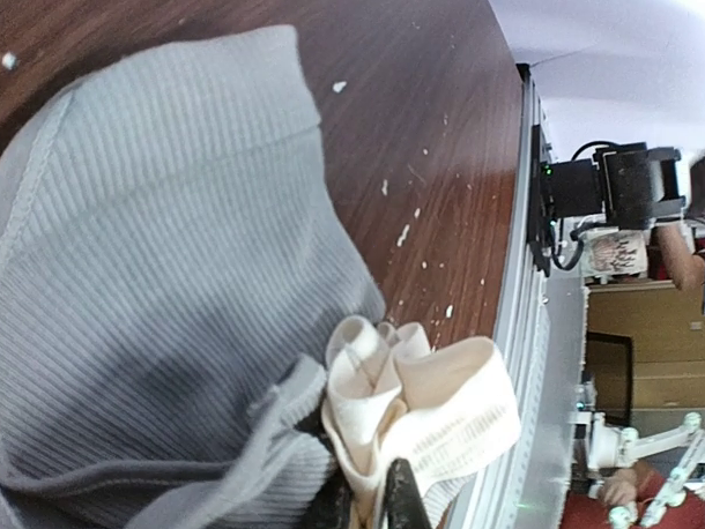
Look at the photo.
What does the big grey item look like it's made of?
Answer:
It seems to be made of soft, ribbed fabric.
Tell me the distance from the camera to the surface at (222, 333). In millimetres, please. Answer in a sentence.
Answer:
The camera is separated from the surface at (222, 333) by 88 millimeters.
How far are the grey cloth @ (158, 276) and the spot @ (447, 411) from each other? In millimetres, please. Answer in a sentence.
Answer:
The straight-line distance between the grey cloth @ (158, 276) and the spot @ (447, 411) is 77 millimeters.
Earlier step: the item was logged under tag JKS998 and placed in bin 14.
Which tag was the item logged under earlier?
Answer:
Tag JKS998
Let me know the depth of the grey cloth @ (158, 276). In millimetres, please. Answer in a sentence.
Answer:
In camera coordinates, the grey cloth @ (158, 276) has a depth of 76 millimeters.
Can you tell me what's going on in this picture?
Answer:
A grey ribbed cloth and a bunched cream piece of fabric lie on a dark brown tabletop scattered with white bits, with robotic equipment and people in the background.
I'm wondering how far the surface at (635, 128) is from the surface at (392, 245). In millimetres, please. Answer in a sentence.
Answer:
distance from the surface at (392, 245) to the surface at (635, 128) is roughly 609 millimeters
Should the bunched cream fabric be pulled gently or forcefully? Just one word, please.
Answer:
Gently
